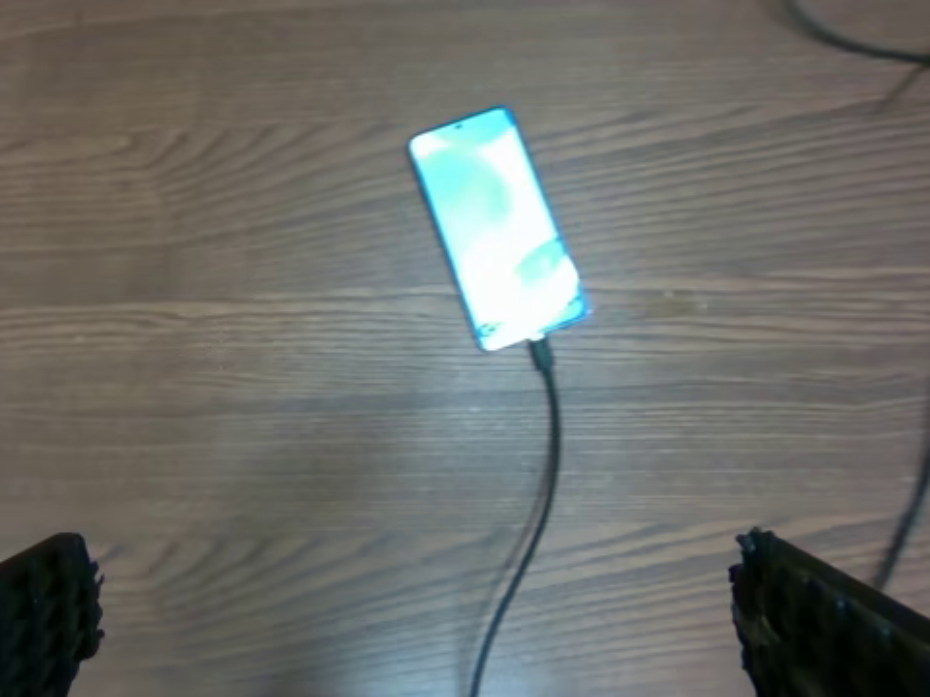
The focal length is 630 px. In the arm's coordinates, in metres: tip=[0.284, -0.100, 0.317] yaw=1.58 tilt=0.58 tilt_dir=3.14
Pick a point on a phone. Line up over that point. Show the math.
Phone: pixel (498, 229)
Going straight down, the gripper lands at: (393, 463)
Error right in the picture ≈ 0.069 m
Error up in the picture ≈ 0.156 m
Picture right, in the arm's axes = (cos(yaw), sin(yaw)) = (cos(1.58), sin(1.58)) = (-0.009, 1.000)
Picture up, in the arm's axes = (-sin(yaw), cos(yaw)) = (-1.000, -0.009)
Move = error right × picture right + error up × picture up = 0.069 × (-0.009, 1.000) + 0.156 × (-1.000, -0.009) = (-0.157, 0.068) m
New position = tip + move = (0.284, -0.100) + (-0.157, 0.068) = (0.127, -0.032) m
Distance to move = √((-0.157)² + 0.068²) = 0.171 m
Lined up before the move (within 0.02 m)? 0.171 ≥ 0.02, so no
